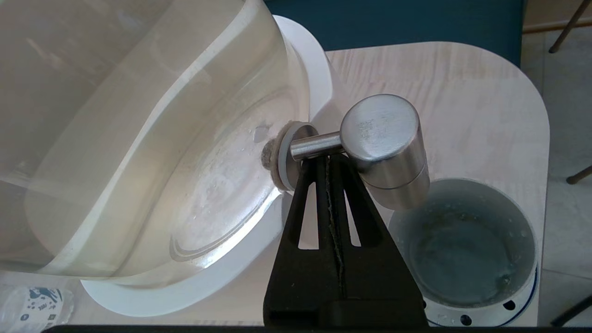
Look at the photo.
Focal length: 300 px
Depth to pixel (426,30), please. Tell me briefly.
Answer: About 84.6 cm.
Pixel (426,30) to pixel (410,59), how far? Answer in a sentence.
Answer: I get 51.3 cm.
Which has the larger distance to the camera, pixel (409,83) or pixel (329,120)? Answer in a sentence.
Answer: Pixel (409,83) is farther.
